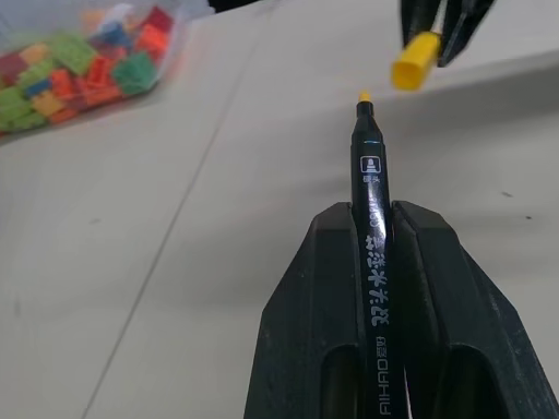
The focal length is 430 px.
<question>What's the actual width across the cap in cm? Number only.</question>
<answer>1.1</answer>
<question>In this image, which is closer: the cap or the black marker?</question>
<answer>black marker</answer>
